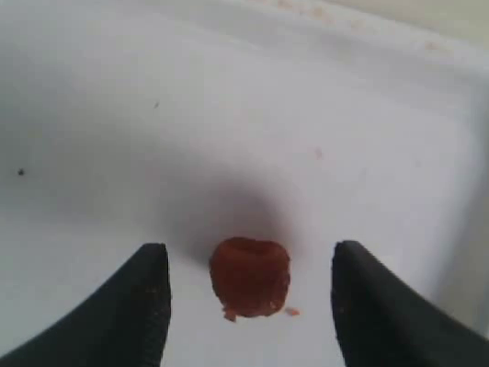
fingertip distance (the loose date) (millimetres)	6
